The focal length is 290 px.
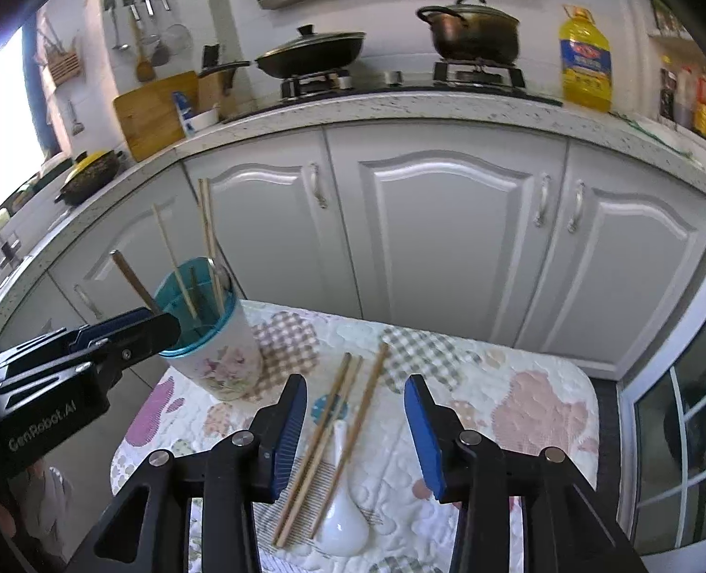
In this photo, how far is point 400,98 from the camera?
0.396 meters

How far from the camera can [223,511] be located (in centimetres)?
4.6

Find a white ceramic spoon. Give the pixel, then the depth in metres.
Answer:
(346, 517), 0.206 metres

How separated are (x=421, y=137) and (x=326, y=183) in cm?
22.6

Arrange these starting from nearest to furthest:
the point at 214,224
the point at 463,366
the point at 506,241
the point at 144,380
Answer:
the point at 463,366
the point at 506,241
the point at 144,380
the point at 214,224

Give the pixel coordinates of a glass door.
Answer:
(678, 446)

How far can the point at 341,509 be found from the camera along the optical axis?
21.2 centimetres

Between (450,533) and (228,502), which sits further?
(450,533)

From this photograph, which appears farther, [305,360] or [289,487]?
[305,360]

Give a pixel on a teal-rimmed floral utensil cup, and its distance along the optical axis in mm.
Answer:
[217, 348], 266 mm

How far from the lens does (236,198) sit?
701 mm

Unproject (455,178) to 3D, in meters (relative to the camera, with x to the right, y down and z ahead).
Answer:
(0.186, -0.200, 0.485)

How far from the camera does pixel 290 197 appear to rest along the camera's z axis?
2.122 feet

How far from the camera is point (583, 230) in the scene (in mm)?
430

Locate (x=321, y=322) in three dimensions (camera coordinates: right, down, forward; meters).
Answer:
(-0.045, 0.050, 0.404)

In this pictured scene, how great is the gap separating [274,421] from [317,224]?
0.625m

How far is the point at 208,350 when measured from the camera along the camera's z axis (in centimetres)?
25.9

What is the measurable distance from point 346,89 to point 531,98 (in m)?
0.374

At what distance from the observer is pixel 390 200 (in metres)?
0.567

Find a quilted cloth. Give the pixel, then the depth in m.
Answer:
[527,399], 0.264 m

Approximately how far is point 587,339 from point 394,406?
659 mm
